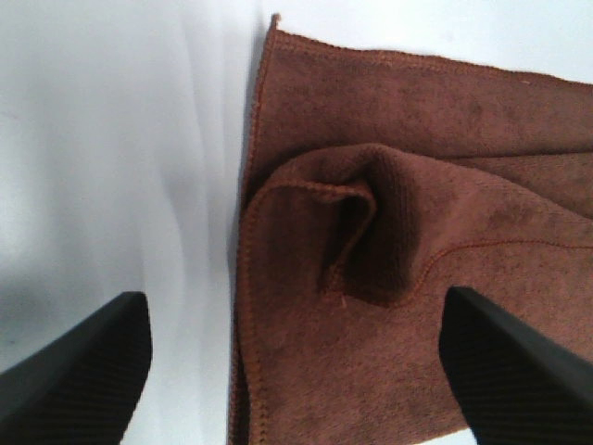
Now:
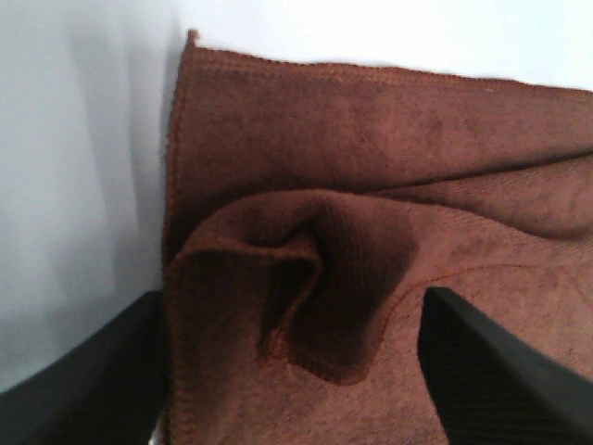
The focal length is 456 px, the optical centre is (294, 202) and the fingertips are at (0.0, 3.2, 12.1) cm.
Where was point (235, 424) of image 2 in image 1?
[296, 339]
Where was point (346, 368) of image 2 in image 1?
[394, 292]
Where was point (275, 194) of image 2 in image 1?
[337, 147]
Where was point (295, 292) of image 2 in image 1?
[351, 233]
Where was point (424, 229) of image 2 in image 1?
[464, 184]
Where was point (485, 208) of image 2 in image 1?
[523, 186]
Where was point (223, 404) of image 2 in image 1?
[285, 319]
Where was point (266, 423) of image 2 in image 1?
[323, 346]
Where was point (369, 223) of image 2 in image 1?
[415, 172]
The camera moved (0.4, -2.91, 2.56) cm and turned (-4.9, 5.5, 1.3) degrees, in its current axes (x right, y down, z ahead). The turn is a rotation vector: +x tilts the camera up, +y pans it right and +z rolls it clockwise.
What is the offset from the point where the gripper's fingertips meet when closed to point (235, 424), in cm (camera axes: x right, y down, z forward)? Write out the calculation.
Match in image 1: (296, 339)
Lens distortion: small
Without the rotation = (296, 339) rotated by (4.9, -5.5, -1.3) degrees = (255, 298)
Shift in y = 298 - 424 = -126 px
Pixels from centre = 298 - 202 = 96 px
Depth = (focal length * move down - pixels from centre * move ahead) / shift = (456 * (-2.91) - 96 * 2.56) / (-126) = (-1326.96 - 245.76) / (-126) = -1572.72 / (-126) = 12.5 cm
Right of the camera = (x - centre x) * depth / focal length = (235 - 294) * 12.5 / 456 = -1.6 cm
Down from the camera = (y - centre y) * depth / focal length = (424 - 202) * 12.5 / 456 = 6.1 cm
From the fingertips = (right, down, depth) - fingertips = (-1.6, 6.1, 12.5) - (0.0, 3.2, 12.1) = (-1.6, 2.9, 0.4) cm
If I closed now, would that point be between the fingertips? no
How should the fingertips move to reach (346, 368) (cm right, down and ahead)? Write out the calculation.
Match in image 1: (394, 292)
Lens distortion: small
Without the rotation = (394, 292) rotated by (4.9, -5.5, -1.3) degrees = (349, 249)
Shift in y = 249 - 368 = -119 px
Pixels from centre = 249 - 202 = 47 px
Depth = (focal length * move down - pixels from centre * move ahead) / shift = (456 * (-2.91) - 47 * 2.56) / (-119) = (-1326.96 - 120.32) / (-119) = -1447.28 / (-119) = 12.2 cm
Right of the camera = (x - centre x) * depth / focal length = (346 - 294) * 12.2 / 456 = 1.4 cm
Down from the camera = (y - centre y) * depth / focal length = (368 - 202) * 12.2 / 456 = 4.4 cm
From the fingertips = (right, down, depth) - fingertips = (1.4, 4.4, 12.2) - (0.0, 3.2, 12.1) = (1.4, 1.2, 0.1) cm
If I closed now, would that point be between the fingertips? maybe
